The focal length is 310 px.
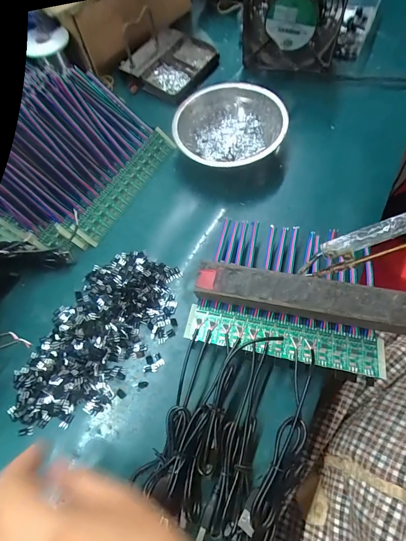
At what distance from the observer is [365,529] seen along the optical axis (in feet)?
0.827

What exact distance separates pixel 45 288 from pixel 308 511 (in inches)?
13.78

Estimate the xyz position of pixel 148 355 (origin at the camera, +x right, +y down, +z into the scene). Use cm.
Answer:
(-5.0, 7.8, 28.8)

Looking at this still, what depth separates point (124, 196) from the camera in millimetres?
359

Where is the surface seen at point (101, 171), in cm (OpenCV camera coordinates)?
(-11.1, -10.8, 34.3)

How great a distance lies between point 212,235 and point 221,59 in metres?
0.361

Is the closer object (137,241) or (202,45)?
(137,241)

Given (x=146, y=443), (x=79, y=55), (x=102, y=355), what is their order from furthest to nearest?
1. (x=79, y=55)
2. (x=102, y=355)
3. (x=146, y=443)

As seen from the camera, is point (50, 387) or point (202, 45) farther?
point (202, 45)

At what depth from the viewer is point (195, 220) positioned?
1.136 ft

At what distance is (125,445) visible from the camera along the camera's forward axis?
259mm

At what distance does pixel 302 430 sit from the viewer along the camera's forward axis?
0.217 meters

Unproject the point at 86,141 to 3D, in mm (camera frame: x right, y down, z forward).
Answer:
(-123, -136, 331)

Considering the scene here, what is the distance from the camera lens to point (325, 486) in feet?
1.044

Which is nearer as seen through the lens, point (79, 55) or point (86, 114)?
point (86, 114)

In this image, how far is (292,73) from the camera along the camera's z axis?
41.8cm

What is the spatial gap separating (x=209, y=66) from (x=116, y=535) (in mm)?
508

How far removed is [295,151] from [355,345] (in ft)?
0.743

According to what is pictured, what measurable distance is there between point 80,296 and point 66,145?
0.154m

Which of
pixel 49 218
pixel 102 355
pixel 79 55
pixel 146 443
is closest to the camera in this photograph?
pixel 146 443

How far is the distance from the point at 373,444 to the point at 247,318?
16.0cm

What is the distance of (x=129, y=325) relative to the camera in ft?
0.980

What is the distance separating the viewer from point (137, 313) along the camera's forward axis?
301 mm
